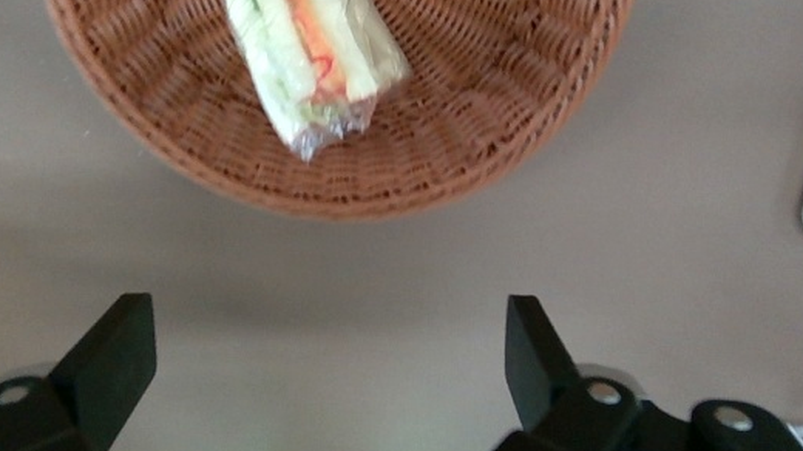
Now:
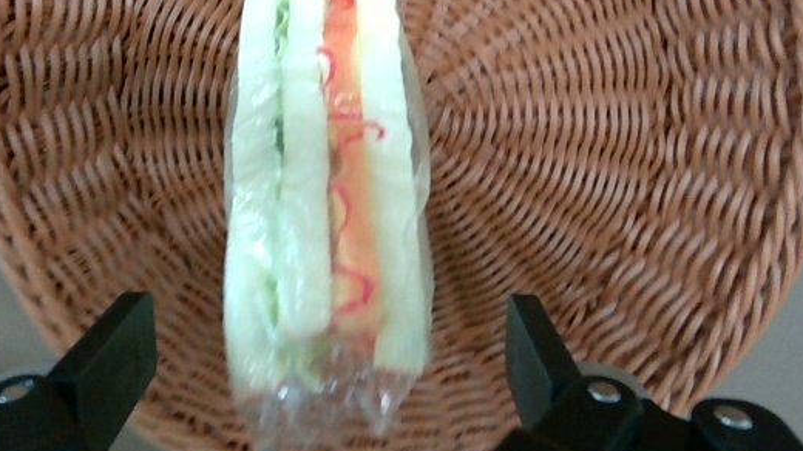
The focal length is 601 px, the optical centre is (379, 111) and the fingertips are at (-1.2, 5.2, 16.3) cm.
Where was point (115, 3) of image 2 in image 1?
out of view
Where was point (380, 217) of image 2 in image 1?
[320, 20]
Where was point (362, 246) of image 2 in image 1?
[316, 40]
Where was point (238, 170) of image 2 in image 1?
[240, 31]
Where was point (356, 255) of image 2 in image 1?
[316, 47]
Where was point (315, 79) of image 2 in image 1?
out of view
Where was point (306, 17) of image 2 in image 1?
out of view
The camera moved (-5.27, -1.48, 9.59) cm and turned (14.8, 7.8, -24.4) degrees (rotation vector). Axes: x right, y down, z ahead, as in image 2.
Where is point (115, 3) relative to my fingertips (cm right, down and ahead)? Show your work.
Match in image 1: out of view, so can't triangulate
Estimated depth ≈ 22.9 cm
Right of the camera = (x - centre x) * depth / focal length = (115 - 379) * 22.9 / 601 = -10.1 cm
Down from the camera = (y - centre y) * depth / focal length = (3 - 111) * 22.9 / 601 = -4.1 cm
From the fingertips = (right, down, depth) - fingertips = (-10.1, -4.1, 22.9) - (-1.2, 5.2, 16.3) = (-8.9, -9.3, 6.6) cm
Between the fingers? no
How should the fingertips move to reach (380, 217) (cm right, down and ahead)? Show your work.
Match in image 1: (320, 20)
Lens distortion: small
Corrected for the turn = (320, 20) rotated by (-14.8, -7.8, 24.4) degrees = (250, 138)
Parallax in x = 250 - 380 = -130 px
Pixels from centre = 250 - 379 = -129 px
Depth = (focal length * move right - pixels from centre * move ahead) / parallax = (601 * (-5.27) - (-129) * 9.59) / (-130) = (-3167.27 - (-1237.11)) / (-130) = -1930.16 / (-130) = 14.8 cm
Right of the camera = (x - centre x) * depth / focal length = (380 - 379) * 14.8 / 601 = 0.0 cm
Down from the camera = (y - centre y) * depth / focal length = (217 - 111) * 14.8 / 601 = 2.6 cm
From the fingertips = (right, down, depth) - fingertips = (0.0, 2.6, 14.8) - (-1.2, 5.2, 16.3) = (1.2, -2.6, -1.5) cm
Between the fingers? no
